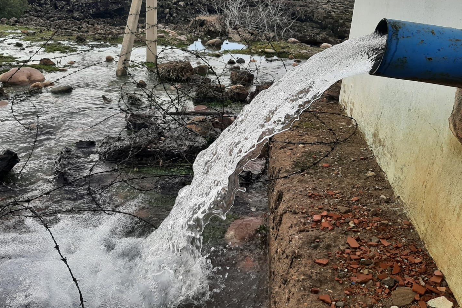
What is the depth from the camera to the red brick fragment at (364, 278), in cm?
201.2
